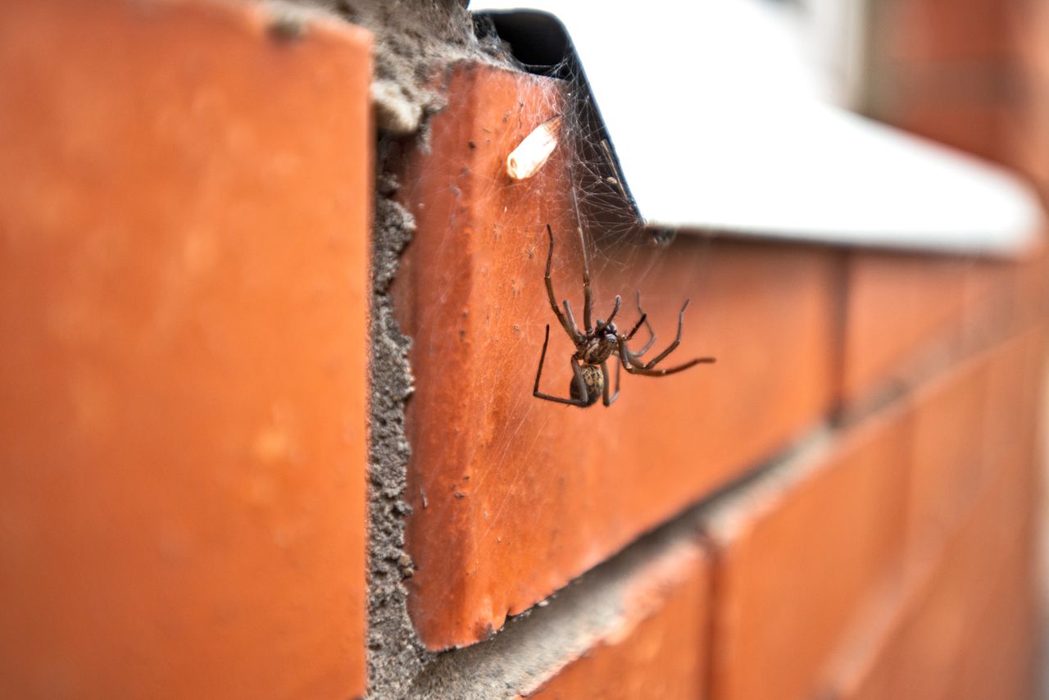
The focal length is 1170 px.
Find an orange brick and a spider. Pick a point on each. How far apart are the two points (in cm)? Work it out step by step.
Orange brick: pixel (486, 356), depth ~ 14.3 cm
Spider: pixel (601, 345), depth ~ 17.4 cm
Difference across the image ~ 1.6 cm
Depth difference = 17.4 - 14.3 = 3.1 cm
Total distance = sqrt(difference across the image**2 + depth difference**2) = sqrt(1.6**2 + 3.1**2) = 3.5 cm
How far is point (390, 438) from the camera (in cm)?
14.1
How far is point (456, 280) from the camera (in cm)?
13.9
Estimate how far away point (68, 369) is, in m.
0.100
